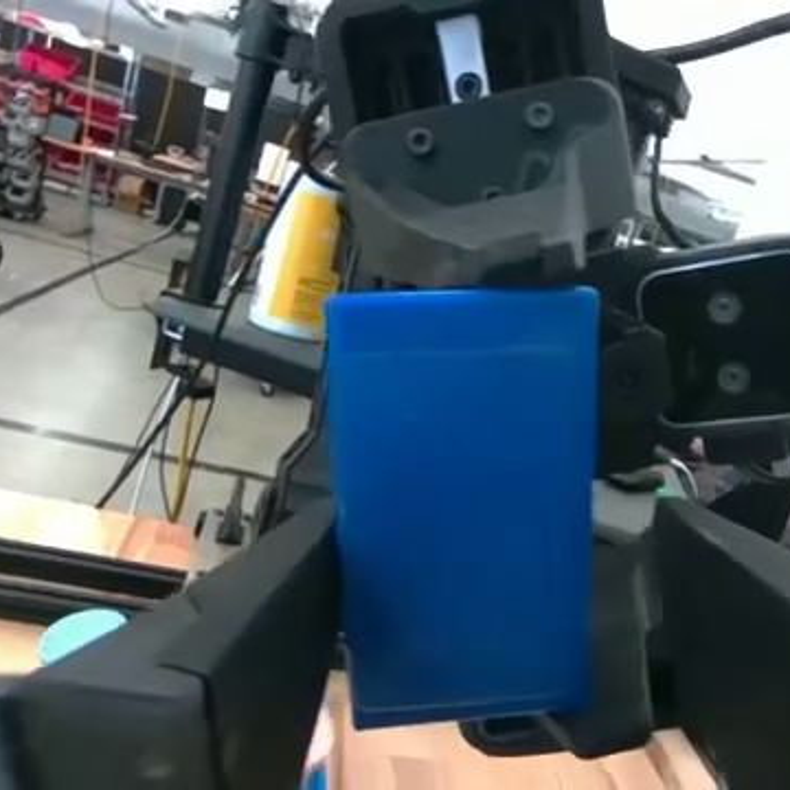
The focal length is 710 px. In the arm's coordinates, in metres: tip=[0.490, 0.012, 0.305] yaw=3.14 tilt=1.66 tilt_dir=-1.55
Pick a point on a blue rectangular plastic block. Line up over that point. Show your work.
Blue rectangular plastic block: pixel (461, 365)
Spot straight below the gripper: below the image
Offset right in the image: about -0.014 m
Offset up in the image: about -0.008 m (as if seen from straight overhead; perspective puts the point's pixel above the landing spot)
Image right, in the arm's axes = (cos(yaw), sin(yaw)) = (cos(3.14), sin(3.14)) = (-1.000, 0.002)
Image up, in the arm's axes = (-sin(yaw), cos(yaw)) = (-0.002, -1.000)
Move = offset right * image right + offset up * image up = -0.014 * (-1.000, 0.002) + (-0.008) * (-0.002, -1.000) = (0.014, 0.008) m
Target = tip + move = (0.490, 0.012) + (0.014, 0.008) = (0.504, 0.020) m
Length of the move = sqrt(0.014^2 + 0.008^2) = 0.016 m
Lined up before the move (within 0.02 m)? 0.016 < 0.02, so yes
